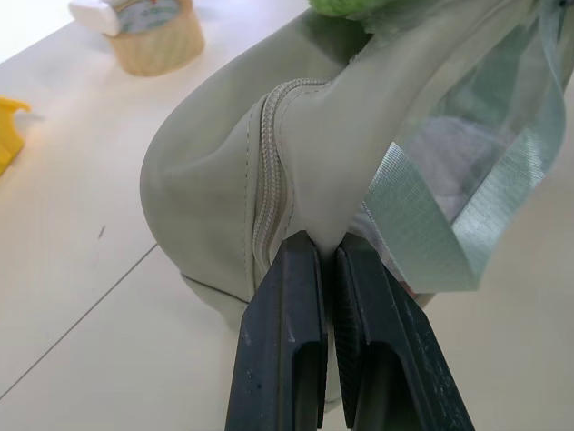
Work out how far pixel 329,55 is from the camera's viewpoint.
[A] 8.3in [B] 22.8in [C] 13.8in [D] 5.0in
[D]
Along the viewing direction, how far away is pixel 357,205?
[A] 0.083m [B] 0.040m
[A]
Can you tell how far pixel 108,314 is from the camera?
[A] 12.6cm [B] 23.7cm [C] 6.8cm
[B]
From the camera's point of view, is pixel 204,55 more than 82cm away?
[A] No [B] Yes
[A]
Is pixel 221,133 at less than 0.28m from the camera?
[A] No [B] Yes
[B]
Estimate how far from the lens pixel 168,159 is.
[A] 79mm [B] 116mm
[B]
